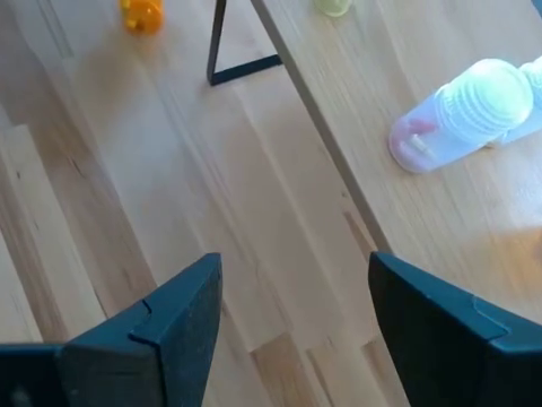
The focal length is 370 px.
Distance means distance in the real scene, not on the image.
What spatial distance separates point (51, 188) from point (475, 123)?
0.977 ft

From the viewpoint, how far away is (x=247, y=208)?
0.33 m

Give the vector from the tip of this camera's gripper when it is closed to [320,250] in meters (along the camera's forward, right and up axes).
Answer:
(0.229, 0.036, -0.025)

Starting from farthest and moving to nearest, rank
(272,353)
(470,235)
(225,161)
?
(225,161) → (272,353) → (470,235)

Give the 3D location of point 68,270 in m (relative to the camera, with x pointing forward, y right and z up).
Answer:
(0.280, -0.158, -0.052)

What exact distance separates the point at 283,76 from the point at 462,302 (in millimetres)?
334

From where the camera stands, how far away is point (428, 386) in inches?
2.99

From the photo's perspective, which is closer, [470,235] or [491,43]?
[470,235]

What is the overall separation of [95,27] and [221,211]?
0.676 ft

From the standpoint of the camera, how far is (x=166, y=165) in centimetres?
31.9

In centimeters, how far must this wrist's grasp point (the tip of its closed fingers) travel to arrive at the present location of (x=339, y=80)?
13.5

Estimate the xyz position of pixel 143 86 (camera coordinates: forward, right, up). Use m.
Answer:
(0.330, -0.116, 0.107)

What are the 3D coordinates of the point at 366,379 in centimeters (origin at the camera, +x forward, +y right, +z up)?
(32.2, 8.4, -15.5)

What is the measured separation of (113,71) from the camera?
32.6cm

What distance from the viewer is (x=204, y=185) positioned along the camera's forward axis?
32.4 cm

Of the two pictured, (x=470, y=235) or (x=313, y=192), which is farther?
(x=313, y=192)

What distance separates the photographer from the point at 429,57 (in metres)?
0.23

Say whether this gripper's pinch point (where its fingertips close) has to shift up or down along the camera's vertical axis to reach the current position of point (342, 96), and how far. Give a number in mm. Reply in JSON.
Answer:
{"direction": "up", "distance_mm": 78}

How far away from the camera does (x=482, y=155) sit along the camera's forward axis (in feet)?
0.74

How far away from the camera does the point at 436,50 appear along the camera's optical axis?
236mm

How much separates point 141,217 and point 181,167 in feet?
0.18

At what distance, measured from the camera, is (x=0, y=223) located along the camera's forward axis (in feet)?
0.90

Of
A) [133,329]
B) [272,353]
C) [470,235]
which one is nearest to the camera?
[133,329]

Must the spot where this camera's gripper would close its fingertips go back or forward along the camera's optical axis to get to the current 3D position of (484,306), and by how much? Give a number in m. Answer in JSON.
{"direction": "back", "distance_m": 0.038}

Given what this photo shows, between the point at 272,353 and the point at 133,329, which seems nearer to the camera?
the point at 133,329

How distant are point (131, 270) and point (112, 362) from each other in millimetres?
268

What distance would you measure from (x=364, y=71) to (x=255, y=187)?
15.2 cm
